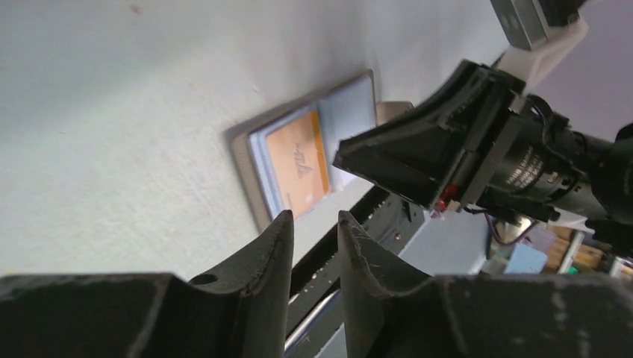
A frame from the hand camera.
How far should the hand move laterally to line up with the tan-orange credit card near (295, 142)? Seen from the wrist camera, the tan-orange credit card near (295, 142) is offset from the fingertips by 0.6 inches left.
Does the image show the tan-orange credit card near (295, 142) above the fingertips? Yes.
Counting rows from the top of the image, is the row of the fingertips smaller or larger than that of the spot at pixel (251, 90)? The row number is larger for the fingertips.
